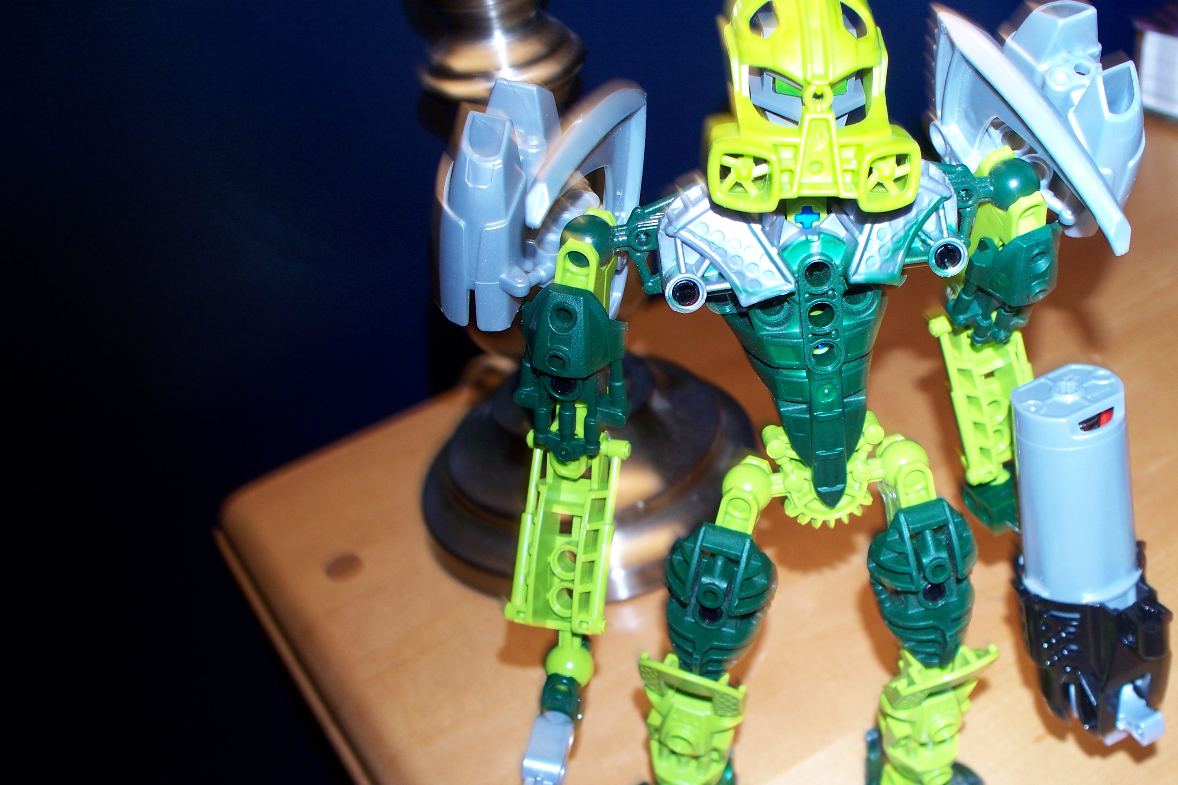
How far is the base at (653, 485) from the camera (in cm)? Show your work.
Endpoints: (442, 447), (756, 447)
Real size ≈ 10.4 cm
Size in the image = 756 - 442 = 314 px
Focal length ≈ 1540 px
Distance from the camera = focal length · real size / size in the image = 1540 · 10.4 / 314 = 51.0 cm
